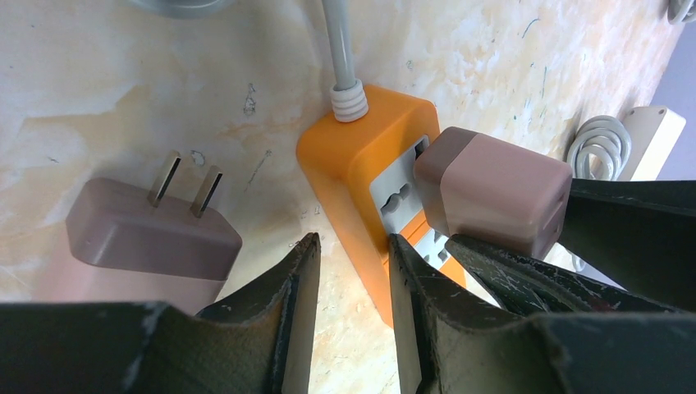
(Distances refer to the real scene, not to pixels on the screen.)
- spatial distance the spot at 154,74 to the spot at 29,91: 1.1 inches
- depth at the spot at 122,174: 4.0 inches
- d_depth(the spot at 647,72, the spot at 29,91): 13.7 inches
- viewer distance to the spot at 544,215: 4.1 inches
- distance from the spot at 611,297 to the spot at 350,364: 6.8 inches
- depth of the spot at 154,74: 3.9 inches
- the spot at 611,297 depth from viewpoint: 3.5 inches
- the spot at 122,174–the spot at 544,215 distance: 4.9 inches
